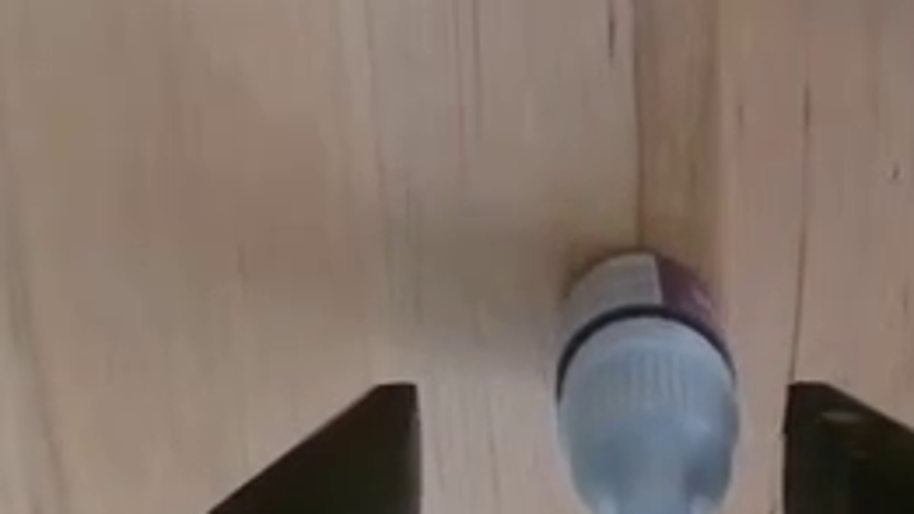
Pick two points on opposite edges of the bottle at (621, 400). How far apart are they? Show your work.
Actual span ≈ 1.7 cm
Edge pixels: (558, 400), (737, 400)
Apparent span = 737 - 558 = 179 px
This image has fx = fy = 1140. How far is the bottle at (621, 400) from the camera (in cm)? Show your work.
Depth = focal length * actual span / apparent span = 1140 * 1.7 / 179 = 10.8 cm
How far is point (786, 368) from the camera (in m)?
0.139
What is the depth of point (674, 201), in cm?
13.5
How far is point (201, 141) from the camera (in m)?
0.138
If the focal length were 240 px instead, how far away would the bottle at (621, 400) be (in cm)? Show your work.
Depth = focal length * actual span / apparent span = 240 * 1.7 / 179 = 2.3 cm
